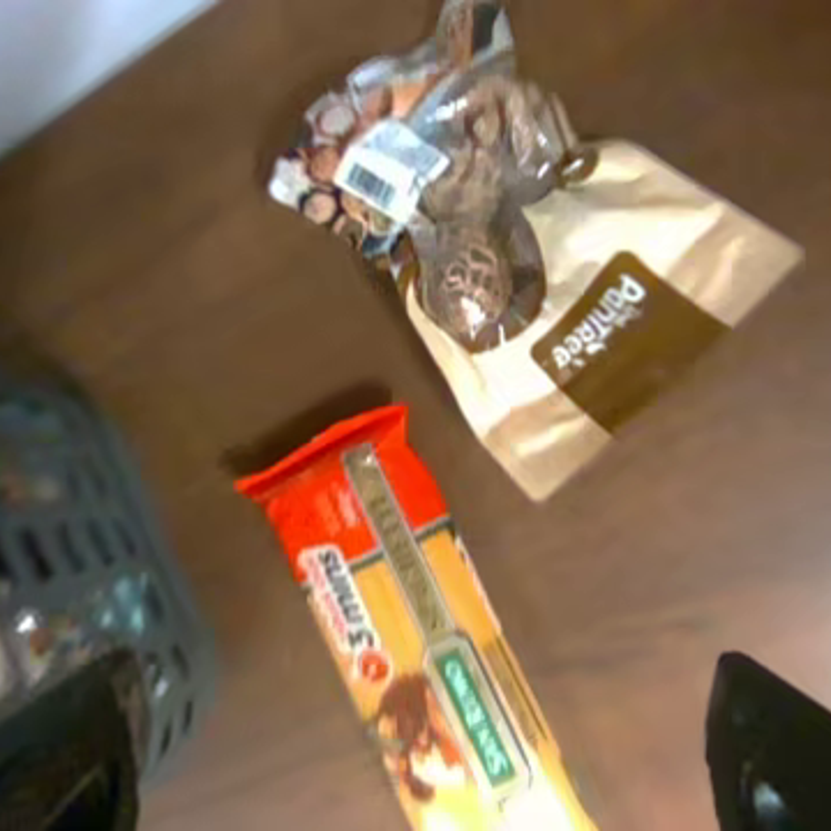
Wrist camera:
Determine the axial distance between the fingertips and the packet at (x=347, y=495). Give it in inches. 9.8 in
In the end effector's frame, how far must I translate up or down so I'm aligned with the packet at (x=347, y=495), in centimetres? Down by 11.9 cm
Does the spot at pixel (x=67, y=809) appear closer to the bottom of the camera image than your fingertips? Yes
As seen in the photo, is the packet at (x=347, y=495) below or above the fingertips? Above
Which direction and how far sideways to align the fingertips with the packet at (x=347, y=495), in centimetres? Left by 4.2 cm
